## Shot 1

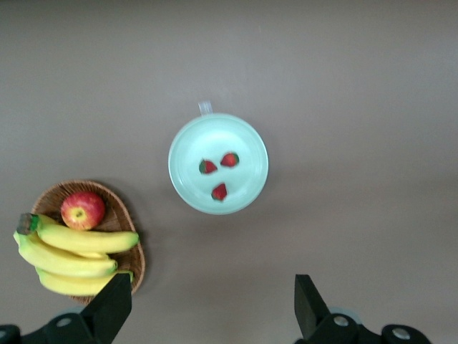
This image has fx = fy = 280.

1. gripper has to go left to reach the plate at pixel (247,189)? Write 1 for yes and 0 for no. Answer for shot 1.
0
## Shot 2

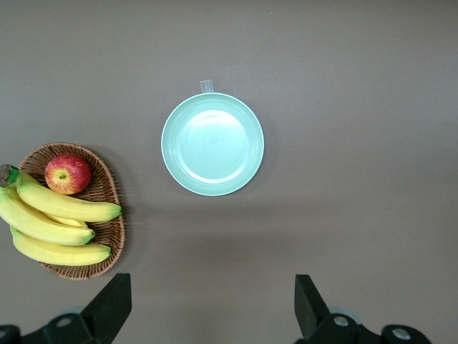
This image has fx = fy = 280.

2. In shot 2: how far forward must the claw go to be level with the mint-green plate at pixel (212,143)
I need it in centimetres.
39.5 centimetres
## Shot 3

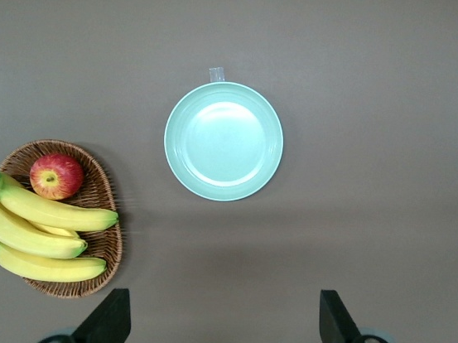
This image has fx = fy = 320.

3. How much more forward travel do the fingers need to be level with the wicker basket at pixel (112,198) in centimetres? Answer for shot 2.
38.7 centimetres
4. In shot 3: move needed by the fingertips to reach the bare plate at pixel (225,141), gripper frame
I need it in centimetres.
2.7 centimetres to the left, then 8.6 centimetres up, then 39.7 centimetres forward
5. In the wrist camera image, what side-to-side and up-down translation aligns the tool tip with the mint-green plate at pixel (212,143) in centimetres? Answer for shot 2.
2.7 centimetres to the left, then 9.0 centimetres up
